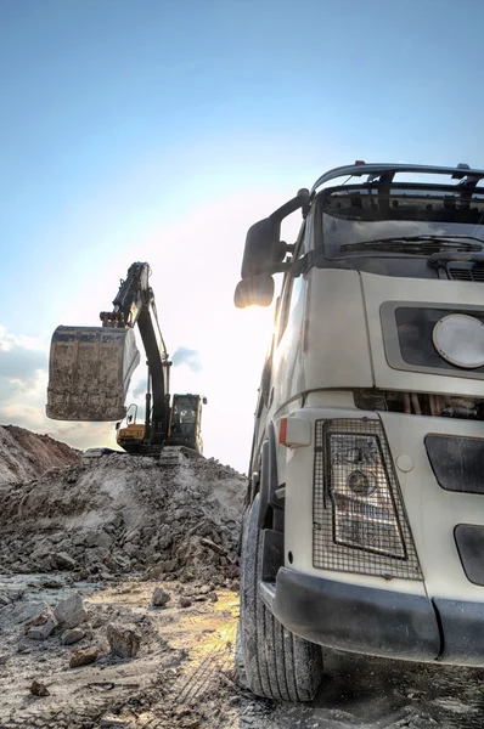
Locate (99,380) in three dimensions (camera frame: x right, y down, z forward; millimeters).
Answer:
(-2405, 276, 8344)

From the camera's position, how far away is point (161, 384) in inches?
582

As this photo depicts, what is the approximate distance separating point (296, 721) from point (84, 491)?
432 inches

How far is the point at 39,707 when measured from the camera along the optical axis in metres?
2.62

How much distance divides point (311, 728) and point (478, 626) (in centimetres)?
107

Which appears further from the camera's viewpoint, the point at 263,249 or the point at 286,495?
the point at 263,249

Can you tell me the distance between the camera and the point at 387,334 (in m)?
2.15

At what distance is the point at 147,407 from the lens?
1538 centimetres

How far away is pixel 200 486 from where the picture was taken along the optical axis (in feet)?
43.1

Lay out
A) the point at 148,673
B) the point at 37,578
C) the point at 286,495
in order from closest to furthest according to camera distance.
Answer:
the point at 286,495 < the point at 148,673 < the point at 37,578

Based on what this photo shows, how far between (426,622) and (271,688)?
3.82ft

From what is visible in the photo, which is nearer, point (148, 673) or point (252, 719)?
point (252, 719)

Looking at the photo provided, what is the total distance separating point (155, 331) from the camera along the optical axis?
13578 mm

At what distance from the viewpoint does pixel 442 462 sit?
189 cm

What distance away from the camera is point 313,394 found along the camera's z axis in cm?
219

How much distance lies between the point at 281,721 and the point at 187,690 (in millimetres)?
715

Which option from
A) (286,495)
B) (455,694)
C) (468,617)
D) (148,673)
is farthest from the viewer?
(148,673)

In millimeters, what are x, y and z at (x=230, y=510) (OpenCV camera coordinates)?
(-283, 3583, 12125)

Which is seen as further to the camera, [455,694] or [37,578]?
[37,578]

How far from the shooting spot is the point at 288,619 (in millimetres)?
1805

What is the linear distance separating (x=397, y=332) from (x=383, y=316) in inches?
3.8

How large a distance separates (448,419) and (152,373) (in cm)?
1305

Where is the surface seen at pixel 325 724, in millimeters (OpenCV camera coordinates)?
(376, 1629, 2240)
